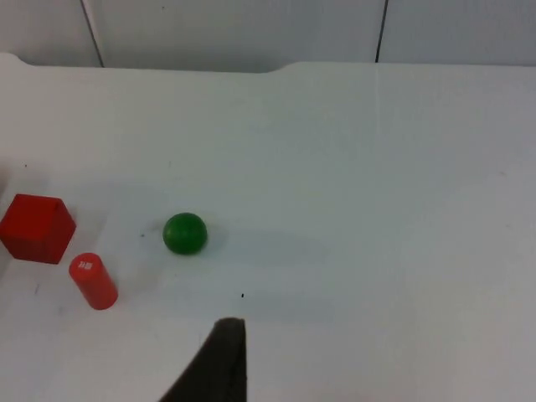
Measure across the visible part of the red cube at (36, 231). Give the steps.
Real size ≈ 6.7 cm
Endpoints: (33, 260), (41, 196)
Size in pixels = sqrt((41 - 33)^2 + (260 - 196)^2) = 64 px
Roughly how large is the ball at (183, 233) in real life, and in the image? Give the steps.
Real size ≈ 4.5 cm
Endpoints: (162, 233), (207, 233)
Size in pixels = 207 - 162 = 45 px
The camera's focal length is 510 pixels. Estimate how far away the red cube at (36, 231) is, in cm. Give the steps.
Distance from the camera = focal length * real size / size in pixels = 510 * 6.7 / 64 = 53.4 cm
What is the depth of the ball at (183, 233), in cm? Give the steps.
Distance from the camera = focal length * real size / size in pixels = 510 * 4.5 / 45 = 51.0 cm
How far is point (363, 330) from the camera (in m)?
0.480
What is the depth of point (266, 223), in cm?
56.0
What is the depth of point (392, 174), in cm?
59.9
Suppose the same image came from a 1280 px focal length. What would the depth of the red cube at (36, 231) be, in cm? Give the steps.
Distance from the camera = focal length * real size / size in pixels = 1280 * 6.7 / 64 = 134.0 cm
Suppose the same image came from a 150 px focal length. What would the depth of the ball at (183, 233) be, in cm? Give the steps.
Distance from the camera = focal length * real size / size in pixels = 150 * 4.5 / 45 = 15.0 cm
